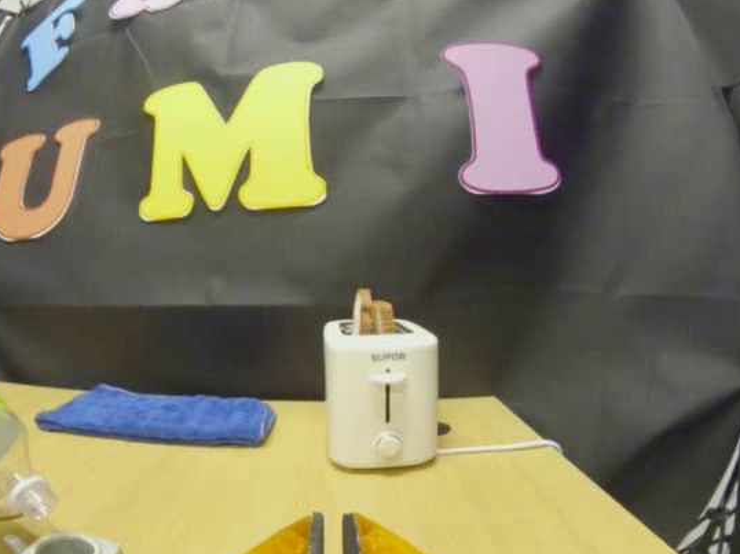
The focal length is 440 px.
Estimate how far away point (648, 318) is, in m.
0.59
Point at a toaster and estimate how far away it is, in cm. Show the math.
Location: (383, 364)
Endpoints: (324, 395), (436, 392)
Span in pixels = √((436 − 324)² + (395 − 392)²) = 112 px
Actual span ≈ 12.2 cm
Distance = focal length × actual span ÷ span in pixels = 440 × 12.2 ÷ 112 = 47.9 cm
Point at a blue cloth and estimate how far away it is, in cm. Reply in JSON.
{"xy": [113, 413], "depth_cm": 58.2}
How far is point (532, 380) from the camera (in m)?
0.68
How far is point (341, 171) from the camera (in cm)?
66.9
